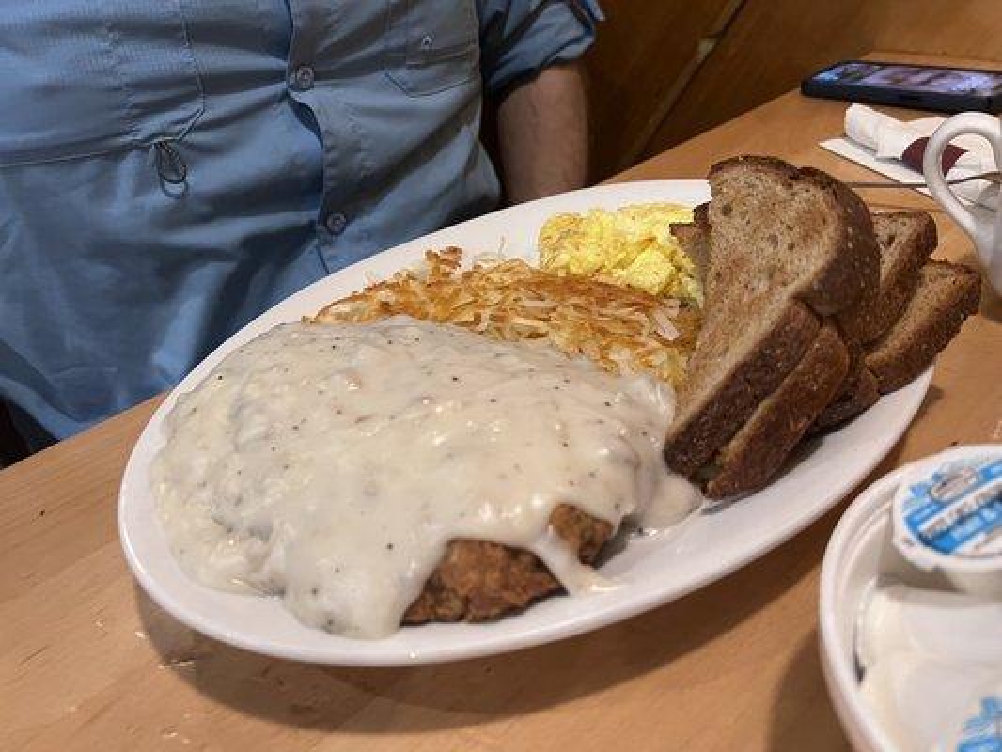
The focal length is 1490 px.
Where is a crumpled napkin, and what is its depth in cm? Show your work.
Pixel: (914, 149)
Edge pixels: (846, 115), (997, 185)
Size in pixels = √((997 − 846)² + (185 − 115)²) = 166 px
Physical size ≈ 9.3 cm
Distance from the camera = focal length × physical size / size in pixels = 1490 × 9.3 / 166 = 83.5 cm
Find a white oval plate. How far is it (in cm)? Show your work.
Pixel: (553, 615)
Edge pixels: (125, 542), (903, 429)
Size in pixels = √((903 − 125)² + (542 − 429)²) = 786 px
Physical size ≈ 27.2 cm
Distance from the camera = focal length × physical size / size in pixels = 1490 × 27.2 / 786 = 51.6 cm
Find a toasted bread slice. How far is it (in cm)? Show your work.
Pixel: (767, 294)
Edge pixels: (692, 474), (813, 170)
Size in pixels = √((813 − 692)² + (474 − 170)²) = 327 px
Physical size ≈ 12.4 cm
Distance from the camera = focal length × physical size / size in pixels = 1490 × 12.4 / 327 = 56.5 cm
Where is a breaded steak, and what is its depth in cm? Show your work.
Pixel: (501, 572)
Edge pixels: (405, 615), (610, 525)
Size in pixels = √((610 − 405)² + (615 − 525)²) = 224 px
Physical size ≈ 7.5 cm
Distance from the camera = focal length × physical size / size in pixels = 1490 × 7.5 / 224 = 49.9 cm
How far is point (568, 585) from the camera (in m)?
0.502
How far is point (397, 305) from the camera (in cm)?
67.6
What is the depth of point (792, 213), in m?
0.596
